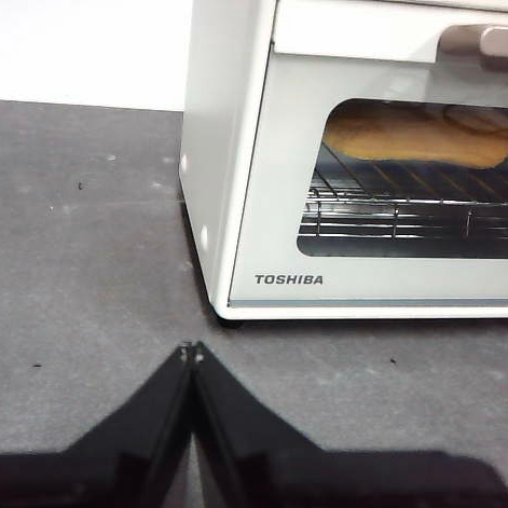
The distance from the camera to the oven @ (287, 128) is 9.1 inches.
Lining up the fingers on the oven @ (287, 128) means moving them 1.7 inches right and 1.9 inches up.
